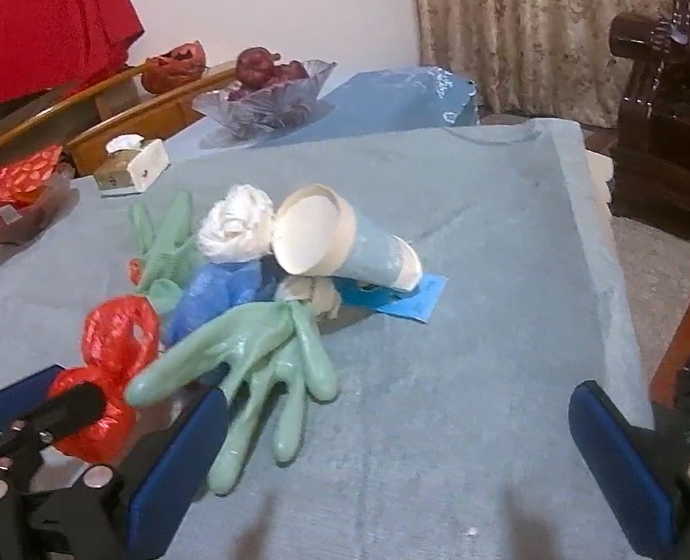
**Question:** Estimate the camera's range to pixel (578, 491). (in centimetres)
**Answer:** 13.8cm

**Question:** Okay, pixel (187, 421) versus pixel (446, 440): which one's closer to the camera?
**Answer:** pixel (187, 421)

**Question:** What is the direct line distance between pixel (443, 52) and pixel (321, 347)? (in centimetres)
**Answer:** 249.4cm

**Question:** Check which of pixel (443, 52) and pixel (321, 347) is farther from the camera.
**Answer:** pixel (443, 52)

